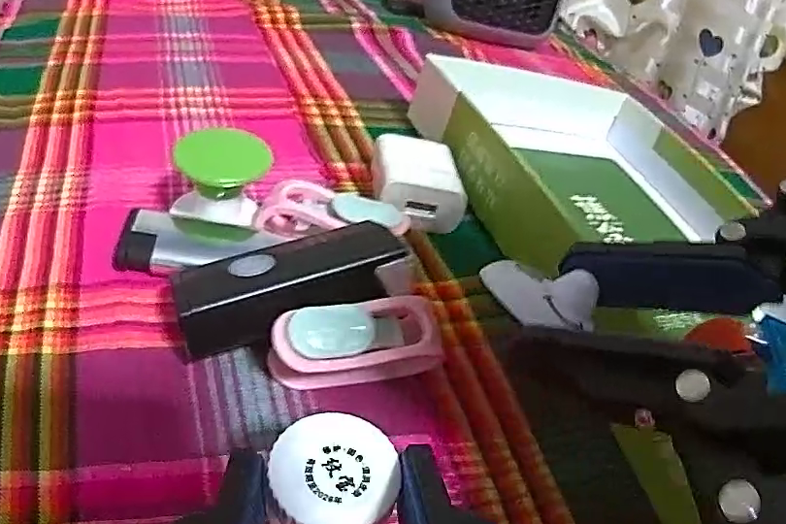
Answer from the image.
> In 'the white charger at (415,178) is ___ the camera than the white ridged cap at (335,475)', which phrase, farther from or closer to, would make the sentence right?
Farther from
> If the white charger were picked up and set down right beside the white ridged cap at (335,475), would it have moved mostly away from the camera or toward the camera?
Toward the camera
